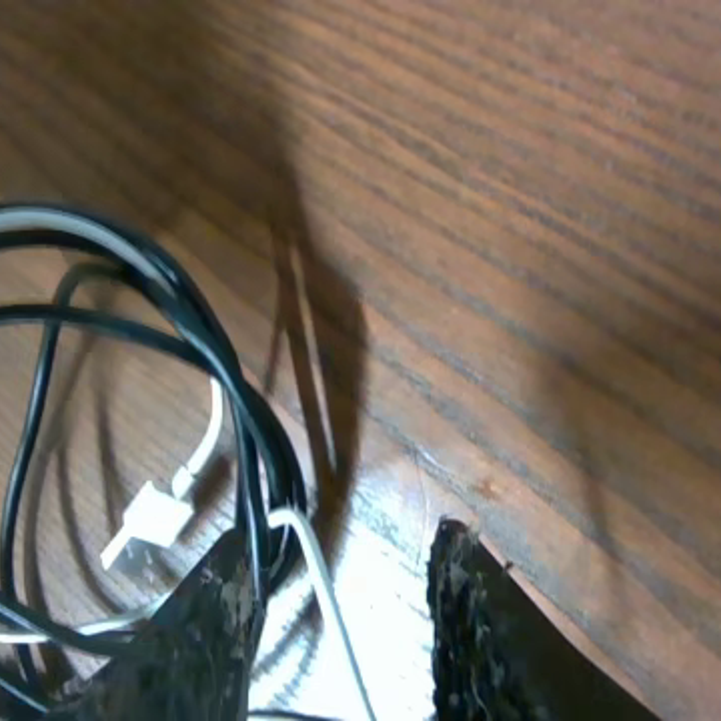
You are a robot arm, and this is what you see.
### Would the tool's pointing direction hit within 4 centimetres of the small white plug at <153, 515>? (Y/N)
N

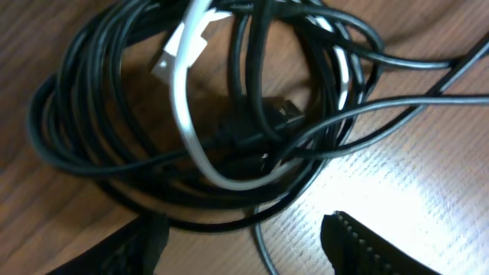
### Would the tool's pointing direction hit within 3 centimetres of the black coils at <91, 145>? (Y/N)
N

